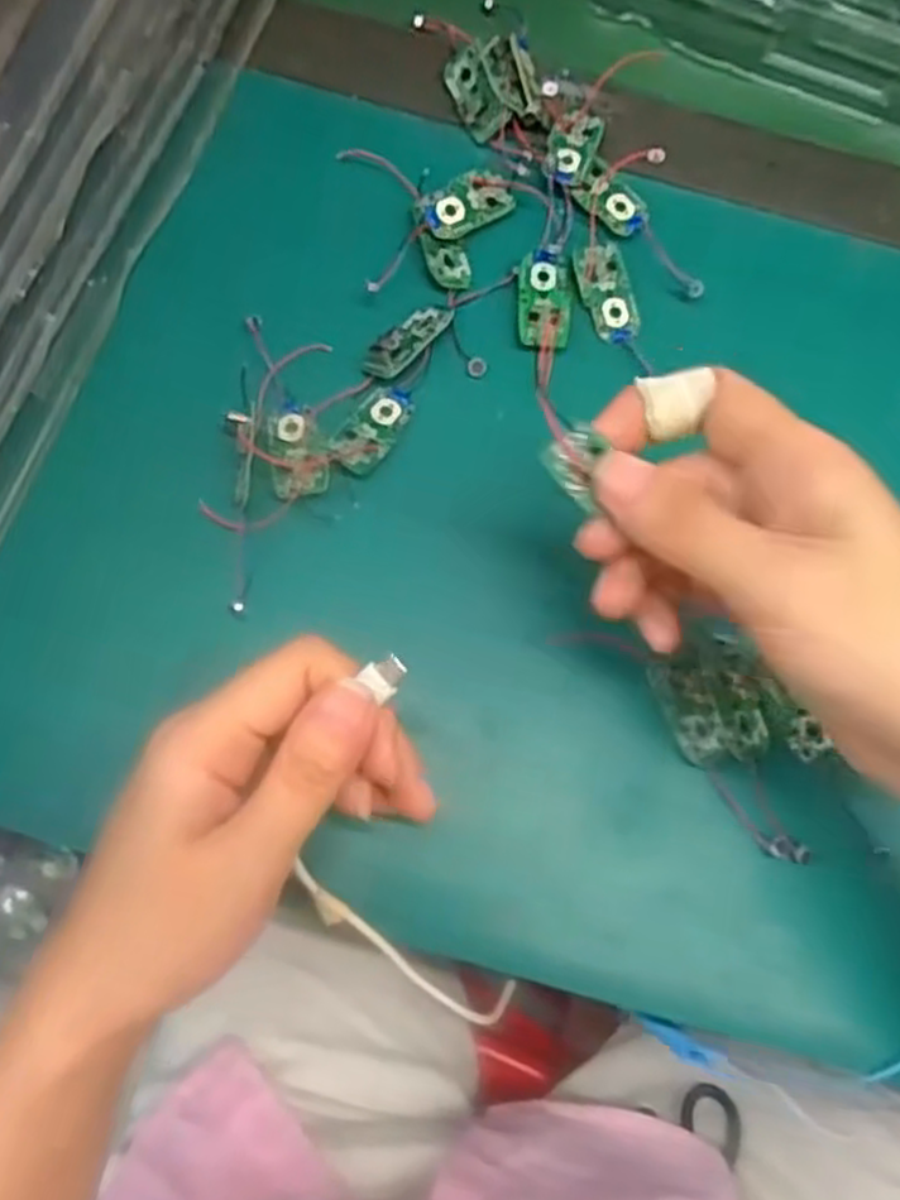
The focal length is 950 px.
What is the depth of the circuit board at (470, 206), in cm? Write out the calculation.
Edges: (417, 225), (506, 180)
Actual size ≈ 3.8 cm
Size in the image = √((506 - 417)² + (225 - 180)²) = 100 px
Depth = focal length × actual size / size in the image = 950 × 3.8 / 100 = 36.1 cm
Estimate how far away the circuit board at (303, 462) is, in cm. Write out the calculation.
Edges: (291, 409), (304, 499)
Actual size ≈ 3.2 cm
Size in the image = √((304 - 291)² + (499 - 409)²) = 91 px
Depth = focal length × actual size / size in the image = 950 × 3.2 / 91 = 33.4 cm
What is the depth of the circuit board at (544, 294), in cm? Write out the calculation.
Edges: (536, 252), (536, 351)
Actual size ≈ 3.7 cm
Size in the image = 351 - 252 = 99 px
Depth = focal length × actual size / size in the image = 950 × 3.7 / 99 = 35.5 cm
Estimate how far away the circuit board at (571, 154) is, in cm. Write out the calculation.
Edges: (574, 113), (574, 187)
Actual size ≈ 2.9 cm
Size in the image = 187 - 113 = 74 px
Depth = focal length × actual size / size in the image = 950 × 2.9 / 74 = 37.2 cm
